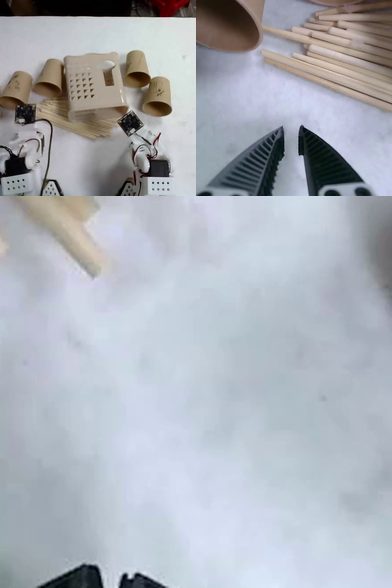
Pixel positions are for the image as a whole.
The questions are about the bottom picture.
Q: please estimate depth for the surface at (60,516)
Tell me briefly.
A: Measured from the camera, the surface at (60,516) is 132 mm away.
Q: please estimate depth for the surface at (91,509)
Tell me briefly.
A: Measured from the camera, the surface at (91,509) is 134 mm away.
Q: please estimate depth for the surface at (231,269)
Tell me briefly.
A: Measured from the camera, the surface at (231,269) is 149 mm away.
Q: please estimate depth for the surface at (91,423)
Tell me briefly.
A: Measured from the camera, the surface at (91,423) is 137 mm away.
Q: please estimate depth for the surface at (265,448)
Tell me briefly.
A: Measured from the camera, the surface at (265,448) is 148 mm away.
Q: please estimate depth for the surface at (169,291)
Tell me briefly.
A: Measured from the camera, the surface at (169,291) is 144 mm away.
